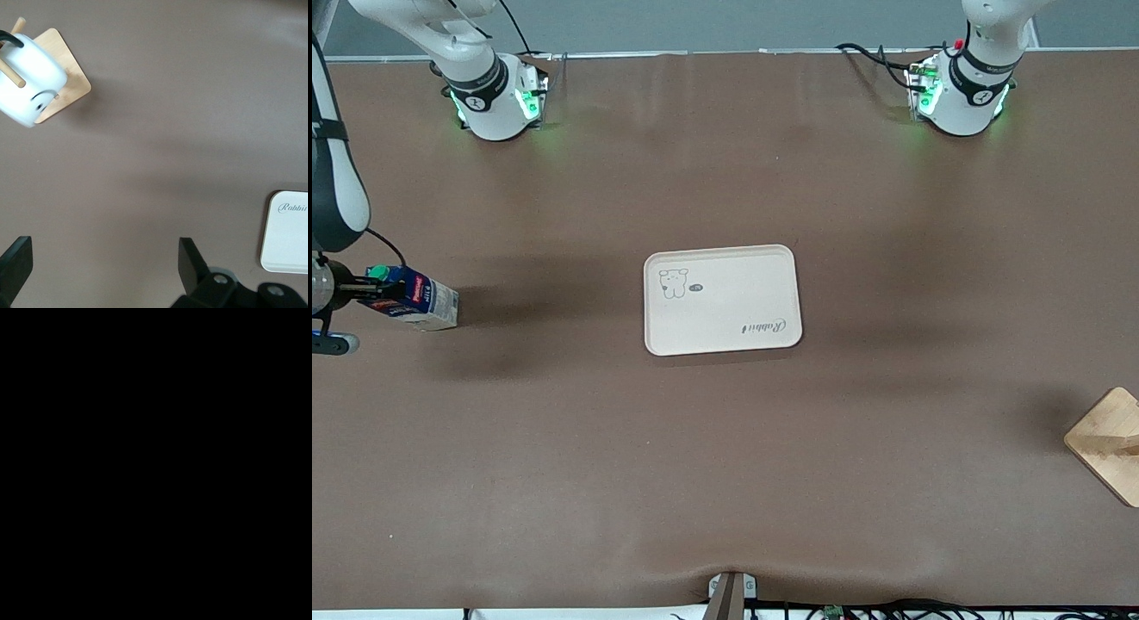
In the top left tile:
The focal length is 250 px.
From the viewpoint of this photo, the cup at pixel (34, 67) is 295 mm away.
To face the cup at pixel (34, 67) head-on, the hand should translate 93 mm left and 157 mm up.
